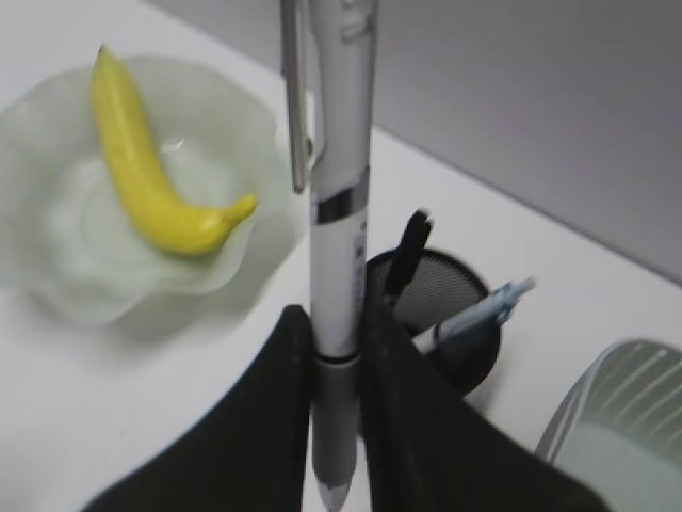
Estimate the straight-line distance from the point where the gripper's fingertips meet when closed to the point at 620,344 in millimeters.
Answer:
214

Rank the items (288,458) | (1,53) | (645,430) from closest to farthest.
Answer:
(288,458)
(645,430)
(1,53)

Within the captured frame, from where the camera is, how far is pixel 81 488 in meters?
0.298

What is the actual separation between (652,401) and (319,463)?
0.254m

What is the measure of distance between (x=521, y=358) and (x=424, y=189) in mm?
154

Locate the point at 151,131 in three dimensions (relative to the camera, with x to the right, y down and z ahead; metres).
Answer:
(-0.151, -0.083, 0.415)

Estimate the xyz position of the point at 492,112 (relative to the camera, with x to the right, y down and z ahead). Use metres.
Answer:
(0.112, -0.092, 0.391)

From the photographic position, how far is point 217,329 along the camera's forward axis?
0.354 meters

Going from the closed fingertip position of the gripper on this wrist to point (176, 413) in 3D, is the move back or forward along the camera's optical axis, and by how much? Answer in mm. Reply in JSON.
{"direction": "forward", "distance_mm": 202}

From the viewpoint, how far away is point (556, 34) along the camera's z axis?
327 millimetres

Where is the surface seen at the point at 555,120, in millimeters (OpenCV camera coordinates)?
(149, -81, 367)

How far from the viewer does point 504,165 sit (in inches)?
16.50

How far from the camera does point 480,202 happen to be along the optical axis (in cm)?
43.2

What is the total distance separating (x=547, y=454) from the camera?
0.817 feet

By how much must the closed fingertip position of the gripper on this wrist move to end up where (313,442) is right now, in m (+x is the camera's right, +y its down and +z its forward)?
(-0.006, 0.027, 0.012)

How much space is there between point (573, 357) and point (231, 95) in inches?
12.36

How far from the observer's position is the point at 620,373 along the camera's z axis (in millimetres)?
300

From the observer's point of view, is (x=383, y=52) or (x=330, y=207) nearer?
(x=330, y=207)

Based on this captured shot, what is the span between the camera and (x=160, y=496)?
0.184 ft

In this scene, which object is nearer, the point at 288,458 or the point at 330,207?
the point at 288,458

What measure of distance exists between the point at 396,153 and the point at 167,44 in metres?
0.244

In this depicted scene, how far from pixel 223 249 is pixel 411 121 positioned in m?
0.194

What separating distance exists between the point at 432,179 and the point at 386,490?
1.234 feet

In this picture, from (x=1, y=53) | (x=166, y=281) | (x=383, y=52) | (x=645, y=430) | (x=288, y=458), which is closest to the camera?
(x=288, y=458)

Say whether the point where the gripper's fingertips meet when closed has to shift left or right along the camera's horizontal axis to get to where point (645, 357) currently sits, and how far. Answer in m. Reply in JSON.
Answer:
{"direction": "right", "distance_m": 0.166}

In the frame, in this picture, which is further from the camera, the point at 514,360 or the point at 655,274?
the point at 655,274

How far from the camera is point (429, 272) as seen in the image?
29.3 centimetres
